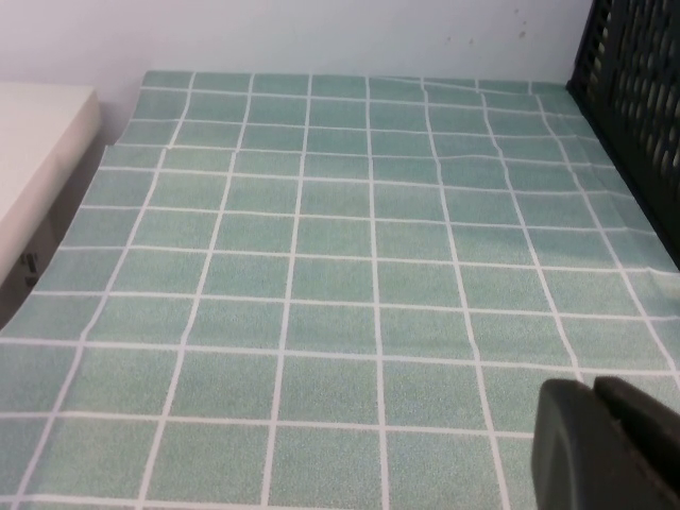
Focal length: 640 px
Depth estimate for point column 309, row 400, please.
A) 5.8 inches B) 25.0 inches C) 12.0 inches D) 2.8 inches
C
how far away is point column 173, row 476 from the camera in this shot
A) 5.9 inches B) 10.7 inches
B
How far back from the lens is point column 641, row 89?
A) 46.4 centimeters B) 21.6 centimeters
A
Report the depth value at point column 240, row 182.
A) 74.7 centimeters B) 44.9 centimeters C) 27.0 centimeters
B
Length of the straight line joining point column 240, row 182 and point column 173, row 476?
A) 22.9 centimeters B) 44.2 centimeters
A
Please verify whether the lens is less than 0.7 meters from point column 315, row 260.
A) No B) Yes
B
